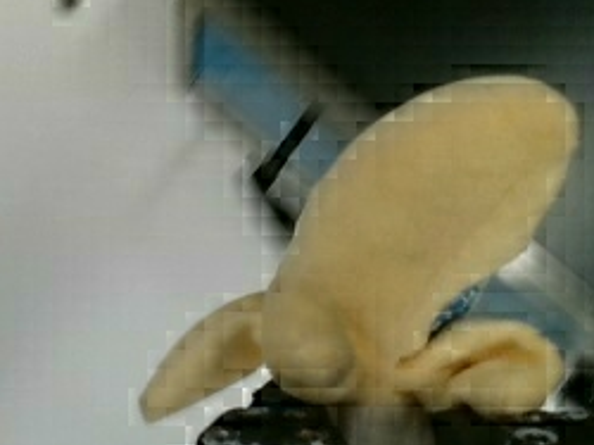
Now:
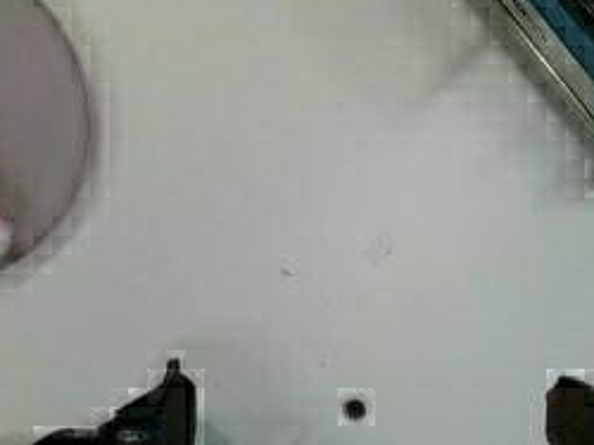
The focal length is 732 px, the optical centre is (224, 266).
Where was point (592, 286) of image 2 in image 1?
out of view
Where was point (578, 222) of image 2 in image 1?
out of view
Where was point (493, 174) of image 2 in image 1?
out of view
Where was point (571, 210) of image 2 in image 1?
out of view
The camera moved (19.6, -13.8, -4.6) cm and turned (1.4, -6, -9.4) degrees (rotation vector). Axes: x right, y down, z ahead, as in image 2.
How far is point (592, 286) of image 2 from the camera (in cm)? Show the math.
In image 1: out of view, so can't triangulate
Depth ≈ 55.7 cm
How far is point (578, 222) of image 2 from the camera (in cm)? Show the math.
In image 1: out of view, so can't triangulate
Depth ≈ 55.8 cm
